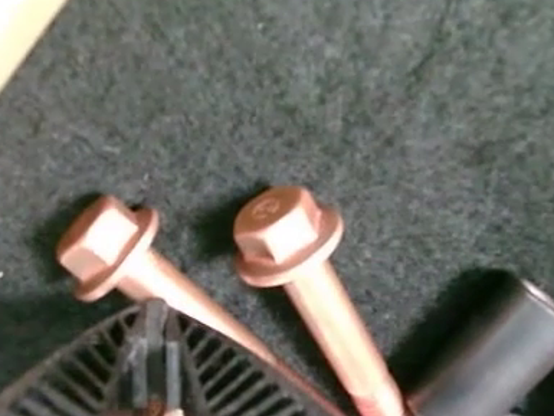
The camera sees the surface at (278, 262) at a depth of 12 cm.
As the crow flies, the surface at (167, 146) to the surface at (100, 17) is 3 cm.
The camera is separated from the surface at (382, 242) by 14 cm.
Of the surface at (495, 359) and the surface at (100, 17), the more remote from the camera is the surface at (495, 359).
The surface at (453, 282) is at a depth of 15 cm.
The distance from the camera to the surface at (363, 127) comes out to 13 cm.
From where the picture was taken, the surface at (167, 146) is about 13 cm away.
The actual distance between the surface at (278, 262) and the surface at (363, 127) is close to 3 cm.
